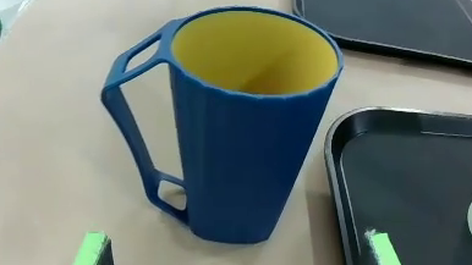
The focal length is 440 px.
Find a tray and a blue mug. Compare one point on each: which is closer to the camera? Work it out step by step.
Tray: at (385, 1), depth ≈ 52.7 cm
Blue mug: at (254, 72), depth ≈ 23.9 cm
Depths: 23.9 < 52.7
Closer to the camera: blue mug
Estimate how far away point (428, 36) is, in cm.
47.4
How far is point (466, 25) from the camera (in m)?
0.518
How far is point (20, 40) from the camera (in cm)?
39.0
